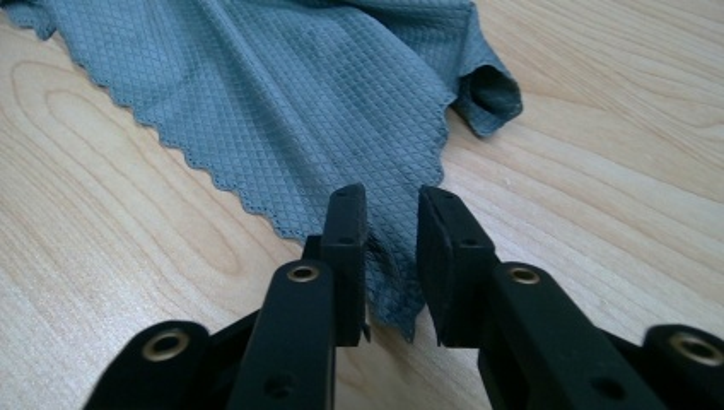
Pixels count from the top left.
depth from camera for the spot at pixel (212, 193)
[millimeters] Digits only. 122
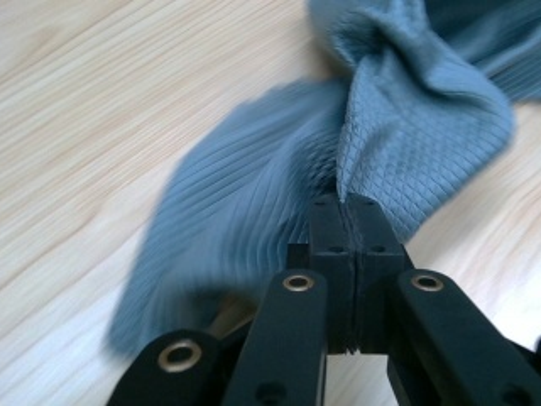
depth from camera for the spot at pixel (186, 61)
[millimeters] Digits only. 168
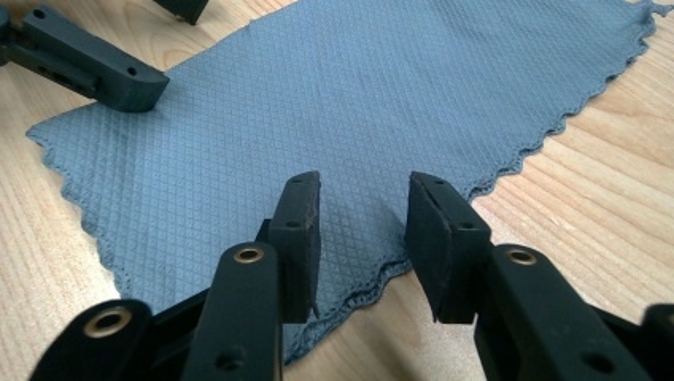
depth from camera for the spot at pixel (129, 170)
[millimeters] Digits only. 122
